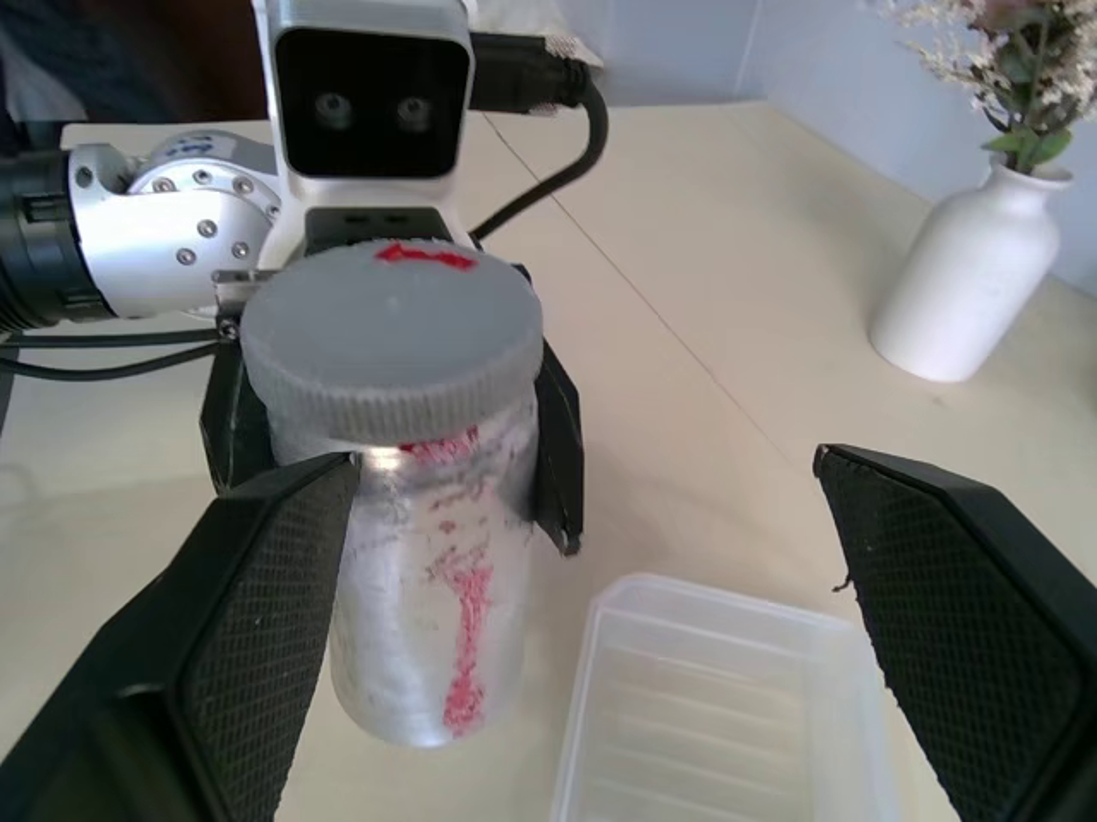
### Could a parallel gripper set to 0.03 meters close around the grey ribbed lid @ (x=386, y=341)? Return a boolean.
false

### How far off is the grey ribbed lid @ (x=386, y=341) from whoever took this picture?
10.9 centimeters

